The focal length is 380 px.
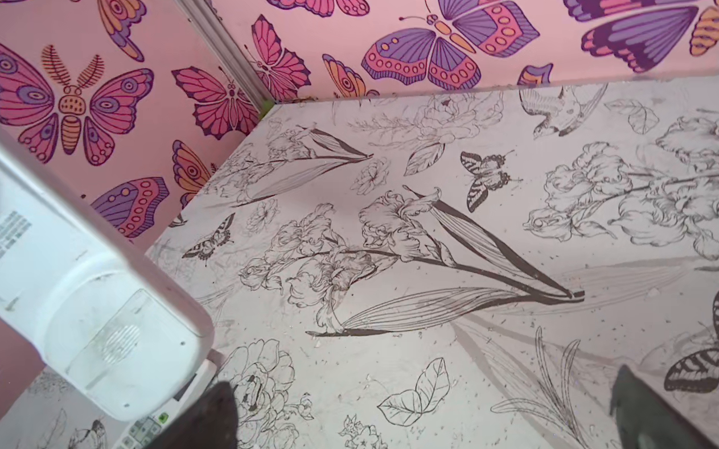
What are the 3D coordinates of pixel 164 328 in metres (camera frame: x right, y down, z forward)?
(-0.087, 0.043, 0.202)

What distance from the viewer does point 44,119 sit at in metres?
0.634

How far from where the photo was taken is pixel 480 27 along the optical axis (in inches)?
19.53

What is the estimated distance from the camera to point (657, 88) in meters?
0.379

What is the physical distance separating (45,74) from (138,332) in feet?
1.984

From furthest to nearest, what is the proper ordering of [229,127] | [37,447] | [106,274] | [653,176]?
1. [229,127]
2. [37,447]
3. [653,176]
4. [106,274]

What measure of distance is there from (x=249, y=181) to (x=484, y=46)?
0.428m

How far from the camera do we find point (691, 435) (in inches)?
2.63

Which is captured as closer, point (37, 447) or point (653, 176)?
point (653, 176)

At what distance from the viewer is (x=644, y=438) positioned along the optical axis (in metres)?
0.078

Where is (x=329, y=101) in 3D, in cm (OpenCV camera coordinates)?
(-5.3, -22.0, 72.8)

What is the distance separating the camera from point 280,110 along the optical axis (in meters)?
0.796

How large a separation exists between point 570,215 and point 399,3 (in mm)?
380

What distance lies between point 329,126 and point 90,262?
50.4cm

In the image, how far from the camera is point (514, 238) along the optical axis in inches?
14.38

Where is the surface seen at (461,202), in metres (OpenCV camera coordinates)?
(0.118, -0.025, 0.427)

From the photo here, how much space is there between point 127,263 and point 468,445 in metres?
0.247

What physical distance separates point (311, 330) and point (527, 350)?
22.0cm

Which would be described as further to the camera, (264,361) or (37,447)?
(37,447)

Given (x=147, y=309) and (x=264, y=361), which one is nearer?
(x=147, y=309)

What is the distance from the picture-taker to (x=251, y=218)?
2.002ft

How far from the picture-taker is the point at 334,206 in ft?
1.747

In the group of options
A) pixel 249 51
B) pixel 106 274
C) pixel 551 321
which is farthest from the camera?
pixel 249 51
